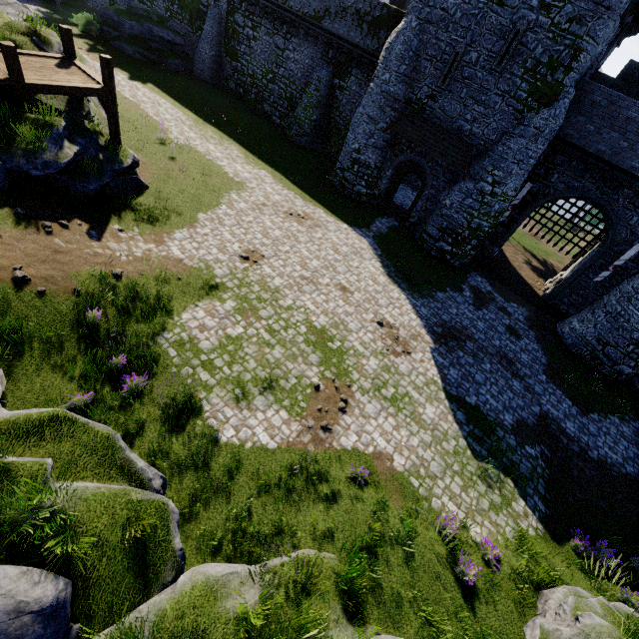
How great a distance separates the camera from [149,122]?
69.0 feet

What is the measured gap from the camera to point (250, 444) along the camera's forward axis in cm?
923

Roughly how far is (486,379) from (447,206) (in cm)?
1173

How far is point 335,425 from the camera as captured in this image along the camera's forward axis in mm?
10508

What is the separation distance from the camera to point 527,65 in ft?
53.1

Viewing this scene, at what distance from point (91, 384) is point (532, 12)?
79.6 feet

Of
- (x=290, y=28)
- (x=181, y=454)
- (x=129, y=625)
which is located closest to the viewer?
(x=129, y=625)

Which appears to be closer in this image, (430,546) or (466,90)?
(430,546)

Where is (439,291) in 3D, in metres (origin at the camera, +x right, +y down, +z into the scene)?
(7.21, -1.71, 19.16)

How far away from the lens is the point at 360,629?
21.9 feet

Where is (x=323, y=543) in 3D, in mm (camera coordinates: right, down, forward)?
(111, 5514, 7859)

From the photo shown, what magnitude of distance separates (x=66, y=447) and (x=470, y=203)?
21.8 metres

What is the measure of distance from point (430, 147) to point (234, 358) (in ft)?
58.0

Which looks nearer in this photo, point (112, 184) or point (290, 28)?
point (112, 184)

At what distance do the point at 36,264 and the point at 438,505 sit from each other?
14.2 m

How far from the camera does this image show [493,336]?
17.6 m

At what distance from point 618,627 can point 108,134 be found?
77.4ft

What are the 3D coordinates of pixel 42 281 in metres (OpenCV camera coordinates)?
(-8.14, -1.13, 9.38)

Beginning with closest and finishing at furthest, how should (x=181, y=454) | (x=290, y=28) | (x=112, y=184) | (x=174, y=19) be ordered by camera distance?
(x=181, y=454) < (x=112, y=184) < (x=290, y=28) < (x=174, y=19)

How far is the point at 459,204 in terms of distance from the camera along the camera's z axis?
2009 cm

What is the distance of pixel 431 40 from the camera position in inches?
712

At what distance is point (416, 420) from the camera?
1170cm

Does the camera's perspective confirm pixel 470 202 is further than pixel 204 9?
No
